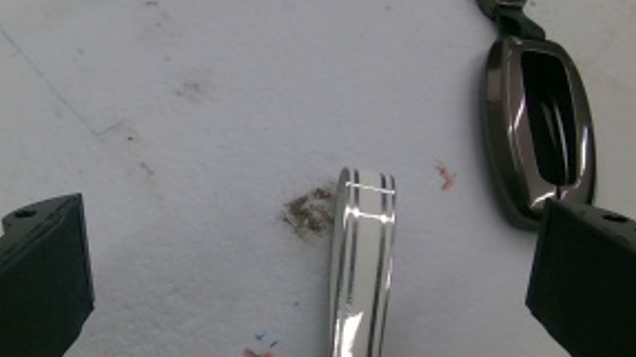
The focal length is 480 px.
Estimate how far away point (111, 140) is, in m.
0.186
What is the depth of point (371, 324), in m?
0.142
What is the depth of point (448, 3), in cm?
23.4
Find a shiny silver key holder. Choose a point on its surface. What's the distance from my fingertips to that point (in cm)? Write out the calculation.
Where the fingertips would meet: at (302, 222), depth: about 11.4 cm
Shiny silver key holder: at (537, 114), depth: about 18.8 cm
Ahead = object depth - fingertip depth = 18.8 - 11.4 = 7.4 cm
Right of the fingertips: about 9.8 cm
Down from the fingertips: about -3.7 cm
Total distance = sqrt(ahead^2 + right^2 + down^2) = sqrt(7.4^2 + 9.8^2 + (-3.7)^2) = 12.8 cm
